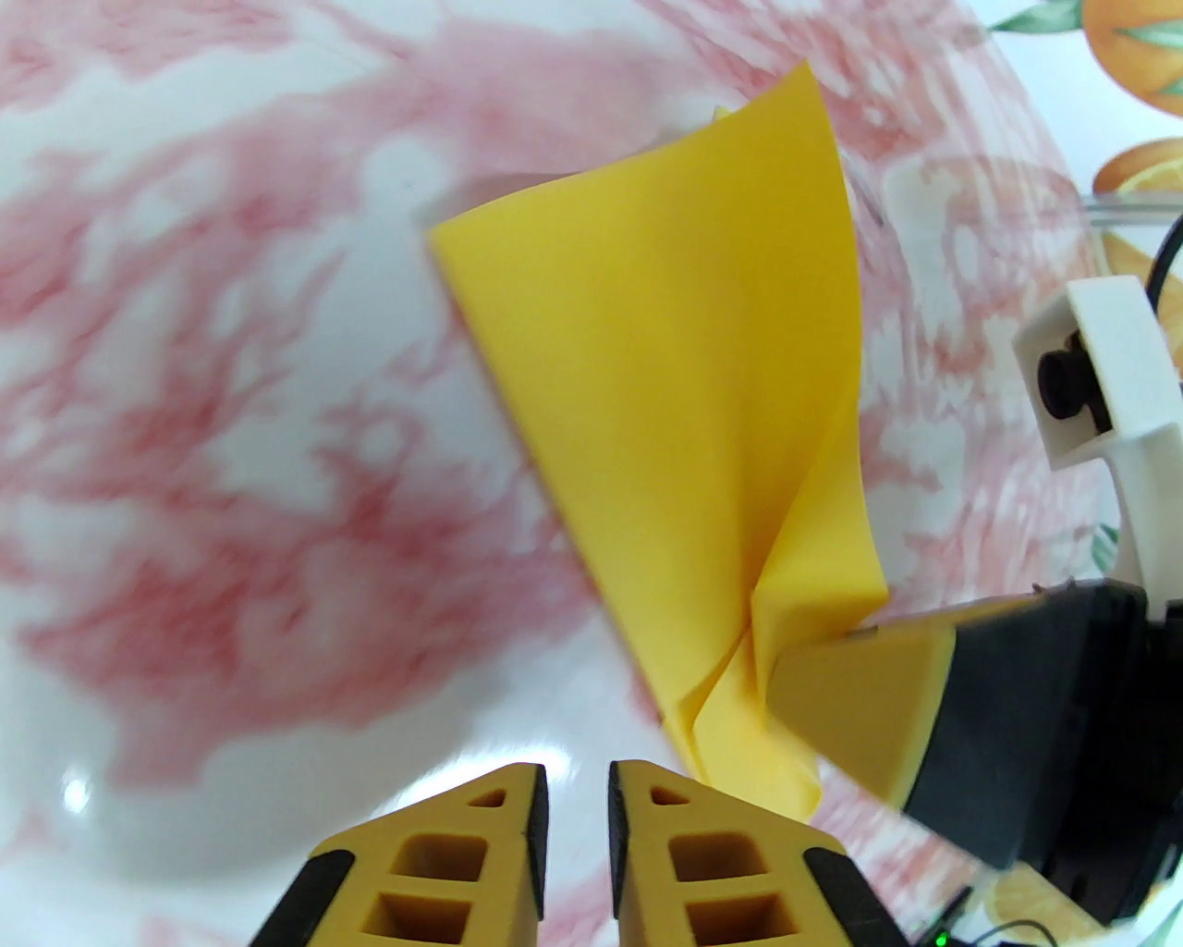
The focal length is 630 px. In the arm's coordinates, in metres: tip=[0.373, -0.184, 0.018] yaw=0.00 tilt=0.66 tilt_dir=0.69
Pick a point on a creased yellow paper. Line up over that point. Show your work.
Creased yellow paper: at (684, 416)
Spot straight below the gripper: (500, 732)
Error right in the picture ≈ 0.038 m
Error up in the picture ≈ 0.055 m
Picture right, in the arm's axes = (cos(yaw), sin(yaw)) = (cos(0.00), sin(0.00)) = (1.000, 0.000)
Picture up, in the arm's axes = (-sin(yaw), cos(yaw)) = (0.000, 1.000)
Move = error right × picture right + error up × picture up = 0.038 × (1.000, 0.000) + 0.055 × (0.000, 1.000) = (0.038, 0.055) m
Target = tip + move = (0.373, -0.184) + (0.038, 0.055) = (0.411, -0.129) m
Distance to move = √(0.038² + 0.055²) = 0.067 m
Lined up before moving (within 0.02 m)? 0.067 ≥ 0.02, so no
